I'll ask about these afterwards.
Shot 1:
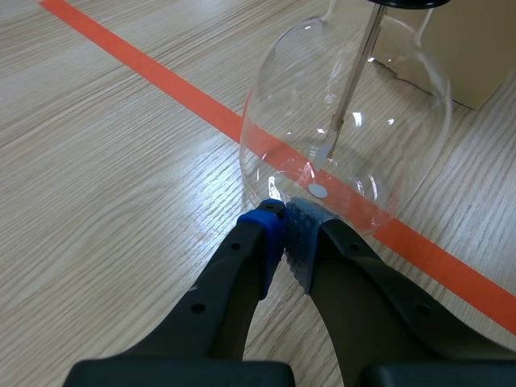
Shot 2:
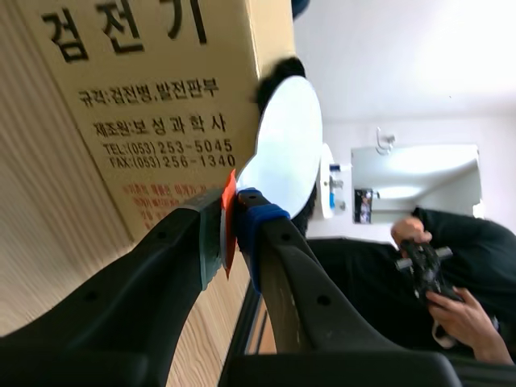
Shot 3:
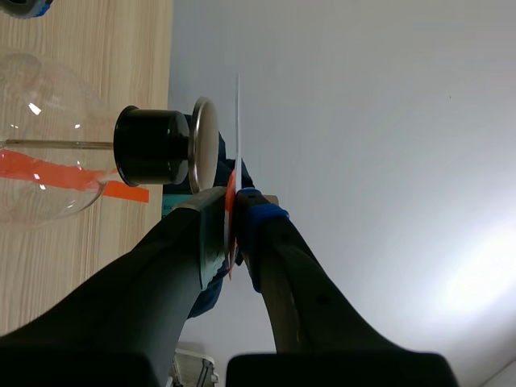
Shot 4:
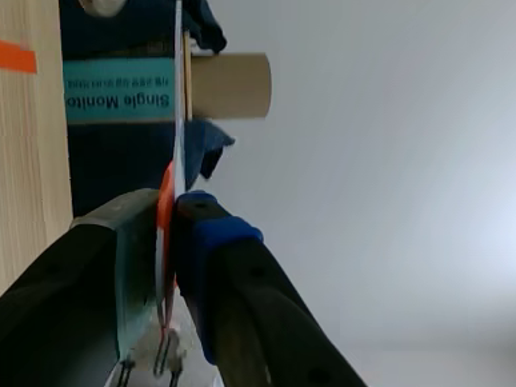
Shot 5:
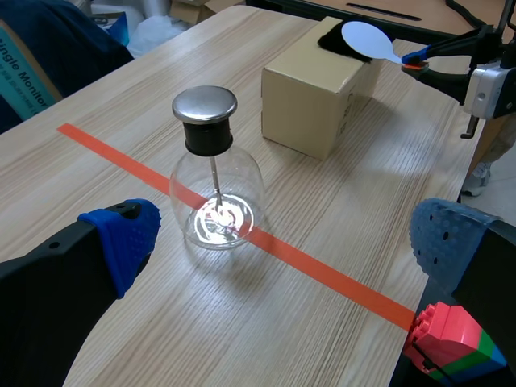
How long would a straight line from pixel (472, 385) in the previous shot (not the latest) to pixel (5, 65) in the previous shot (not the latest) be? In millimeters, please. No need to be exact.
Straight line: 2426 mm.
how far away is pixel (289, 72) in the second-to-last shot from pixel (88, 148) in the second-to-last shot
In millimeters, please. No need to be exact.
Best guess: 696 mm.
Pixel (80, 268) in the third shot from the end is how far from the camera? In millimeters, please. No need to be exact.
Estimated at 307 mm.
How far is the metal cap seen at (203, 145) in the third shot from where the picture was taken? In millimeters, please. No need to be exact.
About 145 mm from the camera.
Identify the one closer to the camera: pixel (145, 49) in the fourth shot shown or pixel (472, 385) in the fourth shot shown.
Pixel (145, 49) in the fourth shot shown, I think.
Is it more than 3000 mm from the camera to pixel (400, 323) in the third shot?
No.
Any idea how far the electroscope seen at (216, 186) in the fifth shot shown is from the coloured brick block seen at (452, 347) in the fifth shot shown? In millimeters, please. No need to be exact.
Best guess: 231 mm.
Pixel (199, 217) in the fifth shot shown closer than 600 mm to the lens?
Yes.
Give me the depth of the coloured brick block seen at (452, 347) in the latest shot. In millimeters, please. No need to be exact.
That's 246 mm.
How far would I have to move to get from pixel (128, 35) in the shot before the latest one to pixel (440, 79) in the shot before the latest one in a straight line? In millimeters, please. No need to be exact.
Straight line: 824 mm.
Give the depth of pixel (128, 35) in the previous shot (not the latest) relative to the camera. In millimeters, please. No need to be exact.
The depth is 544 mm.
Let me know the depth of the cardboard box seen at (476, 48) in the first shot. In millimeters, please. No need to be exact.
The cardboard box seen at (476, 48) in the first shot sits about 219 mm away.
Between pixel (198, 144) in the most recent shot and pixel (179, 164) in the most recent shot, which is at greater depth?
Pixel (179, 164) in the most recent shot lies farther out.
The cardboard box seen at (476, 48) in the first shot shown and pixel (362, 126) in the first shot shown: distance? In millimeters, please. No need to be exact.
Around 94 mm, point to point.
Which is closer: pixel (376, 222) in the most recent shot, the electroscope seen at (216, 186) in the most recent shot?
The electroscope seen at (216, 186) in the most recent shot, it seems.
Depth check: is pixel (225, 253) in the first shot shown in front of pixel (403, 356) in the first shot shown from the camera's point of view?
No.
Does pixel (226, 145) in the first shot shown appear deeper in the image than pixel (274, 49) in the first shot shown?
No.
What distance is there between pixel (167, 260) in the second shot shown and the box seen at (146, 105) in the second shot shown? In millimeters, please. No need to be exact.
~94 mm
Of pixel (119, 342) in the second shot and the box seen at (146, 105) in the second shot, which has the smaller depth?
Pixel (119, 342) in the second shot, by the look of it.
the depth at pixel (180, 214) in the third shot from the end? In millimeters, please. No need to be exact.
It's 97 mm away.
